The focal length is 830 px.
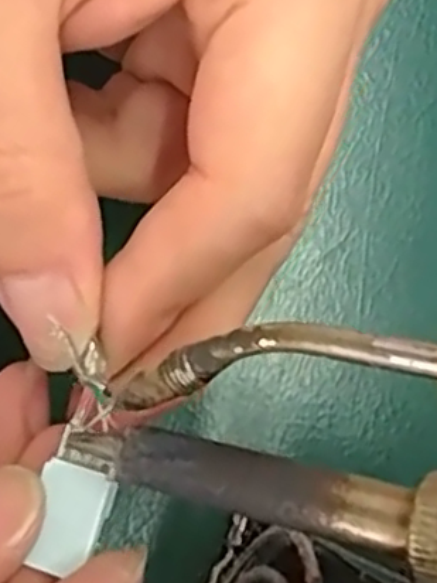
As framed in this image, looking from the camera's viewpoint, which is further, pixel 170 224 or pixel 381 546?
pixel 170 224

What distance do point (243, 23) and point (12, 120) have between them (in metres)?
0.036

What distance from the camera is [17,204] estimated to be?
0.120 m

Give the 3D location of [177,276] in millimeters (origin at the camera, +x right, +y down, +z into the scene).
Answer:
(-6, -2, 125)

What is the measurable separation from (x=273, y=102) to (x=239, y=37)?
10mm

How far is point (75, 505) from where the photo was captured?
12.5 centimetres

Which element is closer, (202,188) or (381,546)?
(381,546)

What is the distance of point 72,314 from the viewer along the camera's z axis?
129mm

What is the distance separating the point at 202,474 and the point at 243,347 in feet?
0.057

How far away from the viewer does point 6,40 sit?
4.65 inches

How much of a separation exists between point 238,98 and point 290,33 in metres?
0.012

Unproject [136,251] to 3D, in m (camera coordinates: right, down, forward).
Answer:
(-0.013, -0.006, 0.127)

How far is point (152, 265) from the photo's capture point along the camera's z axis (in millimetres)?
126

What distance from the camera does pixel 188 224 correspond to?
121mm

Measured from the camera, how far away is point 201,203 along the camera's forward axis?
119mm

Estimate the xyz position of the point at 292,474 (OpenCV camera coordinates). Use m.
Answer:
(0.009, 0.022, 0.104)

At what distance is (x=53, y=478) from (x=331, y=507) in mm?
47

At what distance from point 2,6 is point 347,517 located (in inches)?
3.32

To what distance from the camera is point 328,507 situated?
0.100 metres

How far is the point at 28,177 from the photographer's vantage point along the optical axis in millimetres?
119
